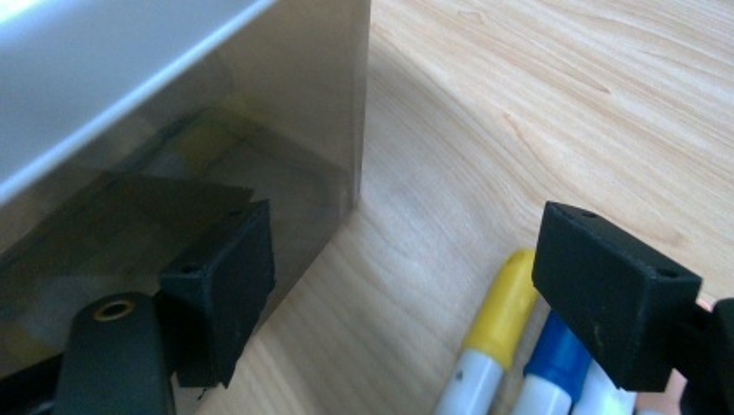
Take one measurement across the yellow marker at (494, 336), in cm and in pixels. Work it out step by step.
Physical span ≈ 1.6 cm
Edges: (471, 327), (516, 345)
Apparent span = √((516 − 471)² + (345 − 327)²) = 48 px
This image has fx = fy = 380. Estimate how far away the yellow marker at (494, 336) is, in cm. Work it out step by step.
Distance = focal length × physical span / apparent span = 380 × 1.6 / 48 = 12.7 cm
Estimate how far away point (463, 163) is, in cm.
18.8
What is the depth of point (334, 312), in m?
0.150
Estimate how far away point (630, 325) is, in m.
0.068
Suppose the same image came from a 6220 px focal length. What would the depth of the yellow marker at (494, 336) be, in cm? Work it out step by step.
Distance = focal length × physical span / apparent span = 6220 × 1.6 / 48 = 207.3 cm
